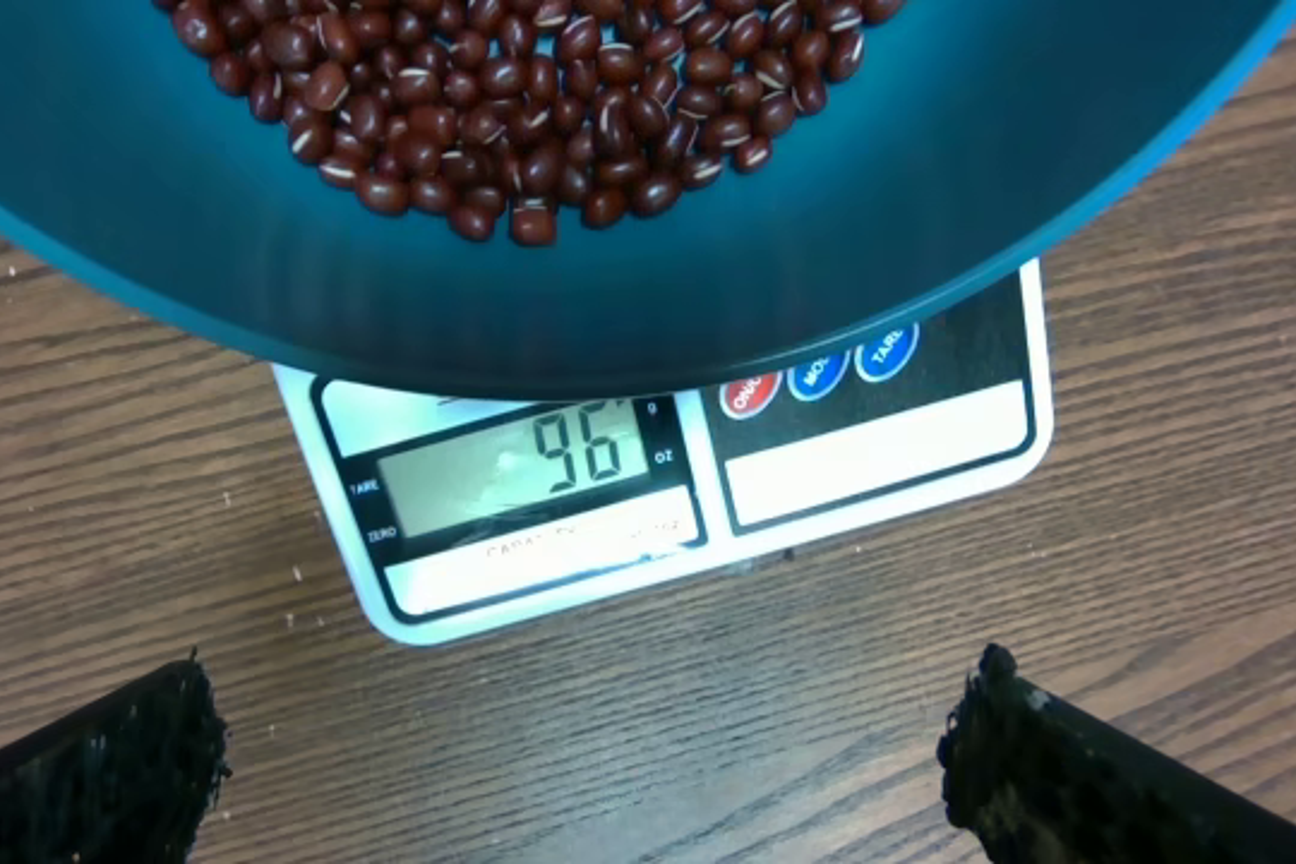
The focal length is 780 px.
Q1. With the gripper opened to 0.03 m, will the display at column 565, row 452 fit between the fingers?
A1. yes

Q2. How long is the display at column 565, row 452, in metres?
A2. 0.052 m

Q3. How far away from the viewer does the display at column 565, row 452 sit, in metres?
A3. 0.158 m

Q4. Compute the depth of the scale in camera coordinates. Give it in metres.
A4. 0.160 m

